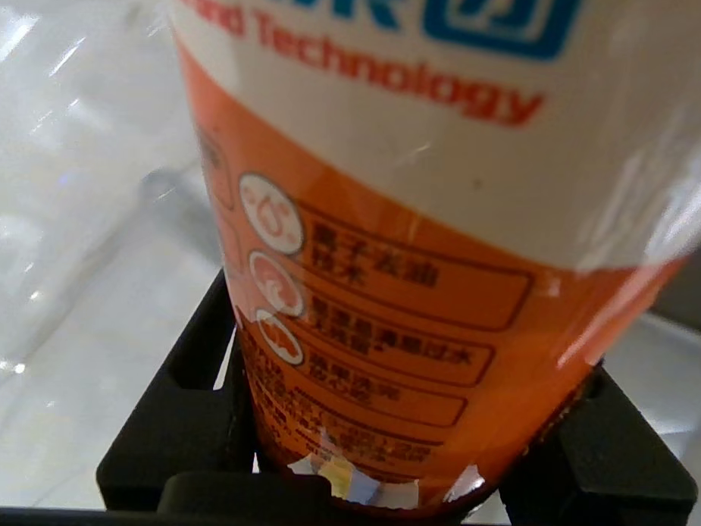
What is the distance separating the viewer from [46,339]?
1.305ft

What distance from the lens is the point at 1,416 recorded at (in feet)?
1.30

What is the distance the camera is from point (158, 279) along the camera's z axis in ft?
1.45

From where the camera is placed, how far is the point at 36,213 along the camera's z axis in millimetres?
366

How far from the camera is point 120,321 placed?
1.425 ft

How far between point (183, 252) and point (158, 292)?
0.04m

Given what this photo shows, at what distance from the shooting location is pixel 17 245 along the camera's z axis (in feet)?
1.18

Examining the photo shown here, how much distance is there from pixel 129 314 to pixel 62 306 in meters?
0.06

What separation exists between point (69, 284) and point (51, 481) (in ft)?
0.67

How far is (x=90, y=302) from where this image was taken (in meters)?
0.41

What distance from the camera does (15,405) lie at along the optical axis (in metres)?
0.40

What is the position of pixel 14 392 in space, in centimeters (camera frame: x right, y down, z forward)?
(-28.5, 10.9, 39.5)

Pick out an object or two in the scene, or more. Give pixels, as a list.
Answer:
- orange-and-white bottle (412,239)

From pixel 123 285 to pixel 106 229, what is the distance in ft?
0.18

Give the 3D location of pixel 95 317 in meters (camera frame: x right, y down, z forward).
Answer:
(-0.225, 0.048, 0.418)
